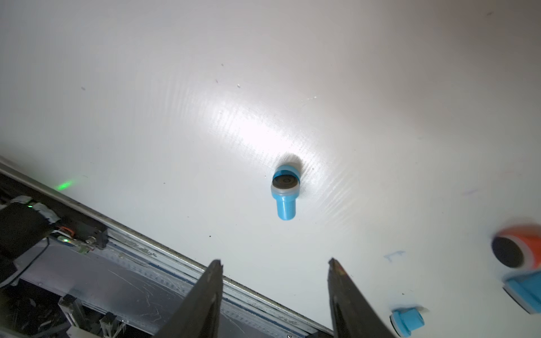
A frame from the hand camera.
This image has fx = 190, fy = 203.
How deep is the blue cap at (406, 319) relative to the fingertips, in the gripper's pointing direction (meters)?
0.080 m.
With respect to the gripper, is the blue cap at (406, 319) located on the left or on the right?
Right.
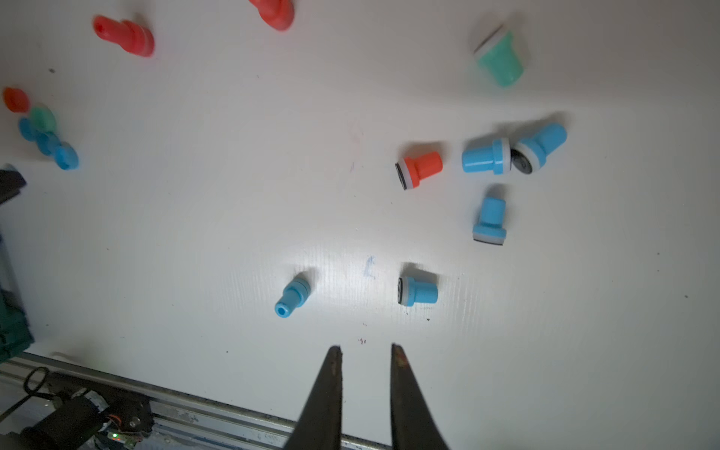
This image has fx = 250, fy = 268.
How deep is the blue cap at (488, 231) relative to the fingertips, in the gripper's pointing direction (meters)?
0.121 m.
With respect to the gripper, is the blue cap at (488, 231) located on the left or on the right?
Right.
